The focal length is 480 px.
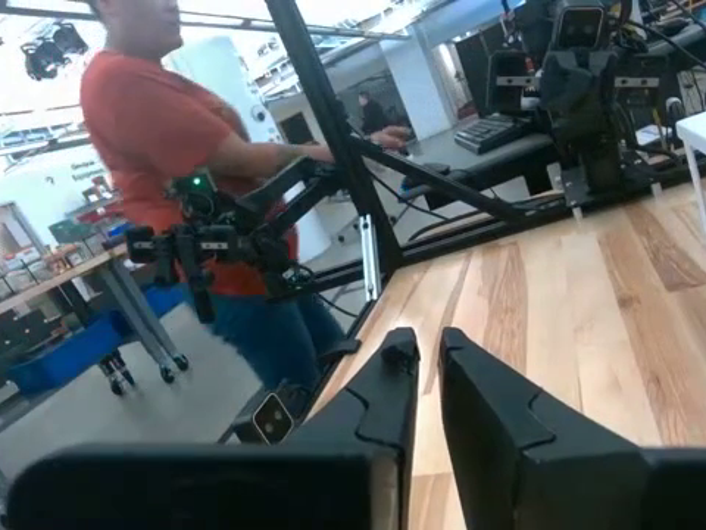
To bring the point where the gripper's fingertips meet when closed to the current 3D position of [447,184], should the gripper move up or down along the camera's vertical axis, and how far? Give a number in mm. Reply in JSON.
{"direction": "up", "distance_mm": 148}

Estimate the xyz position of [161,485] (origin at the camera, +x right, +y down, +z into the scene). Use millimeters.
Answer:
(-14, 16, 36)

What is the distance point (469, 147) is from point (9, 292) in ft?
10.53

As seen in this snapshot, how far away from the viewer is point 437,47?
14.661 feet

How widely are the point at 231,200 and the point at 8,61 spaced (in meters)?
4.39

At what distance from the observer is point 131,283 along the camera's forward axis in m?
3.59

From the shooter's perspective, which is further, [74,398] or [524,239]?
[74,398]

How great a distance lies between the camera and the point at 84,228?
377.6 centimetres

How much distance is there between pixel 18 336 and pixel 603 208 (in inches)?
147.67

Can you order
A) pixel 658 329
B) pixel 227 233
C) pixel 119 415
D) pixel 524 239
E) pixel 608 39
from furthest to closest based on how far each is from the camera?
pixel 119 415 → pixel 227 233 → pixel 524 239 → pixel 608 39 → pixel 658 329

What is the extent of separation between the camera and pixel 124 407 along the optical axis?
3.47m

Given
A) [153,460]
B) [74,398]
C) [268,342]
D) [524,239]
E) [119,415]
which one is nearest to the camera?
[153,460]

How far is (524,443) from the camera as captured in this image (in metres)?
0.06

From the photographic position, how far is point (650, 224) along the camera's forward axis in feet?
1.86

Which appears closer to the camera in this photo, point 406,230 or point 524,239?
point 524,239

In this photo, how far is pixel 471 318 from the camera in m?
0.55

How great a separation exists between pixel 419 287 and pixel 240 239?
0.35 meters

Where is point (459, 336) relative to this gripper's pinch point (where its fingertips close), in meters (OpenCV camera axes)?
(0.005, -0.004, -0.010)

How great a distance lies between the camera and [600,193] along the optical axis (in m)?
0.68

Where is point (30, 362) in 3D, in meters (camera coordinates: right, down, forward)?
(-2.087, 0.635, 3.211)

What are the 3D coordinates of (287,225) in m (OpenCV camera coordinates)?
(-0.124, -0.075, 0.935)

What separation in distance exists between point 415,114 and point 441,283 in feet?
14.07

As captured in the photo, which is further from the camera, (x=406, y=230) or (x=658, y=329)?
(x=406, y=230)

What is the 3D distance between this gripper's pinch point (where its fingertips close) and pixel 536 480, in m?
0.06

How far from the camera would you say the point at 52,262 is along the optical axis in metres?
3.45

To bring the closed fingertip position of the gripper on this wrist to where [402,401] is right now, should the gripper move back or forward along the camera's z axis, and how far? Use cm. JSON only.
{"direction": "back", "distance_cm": 3.8}

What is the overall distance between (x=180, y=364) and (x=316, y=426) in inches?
153.77
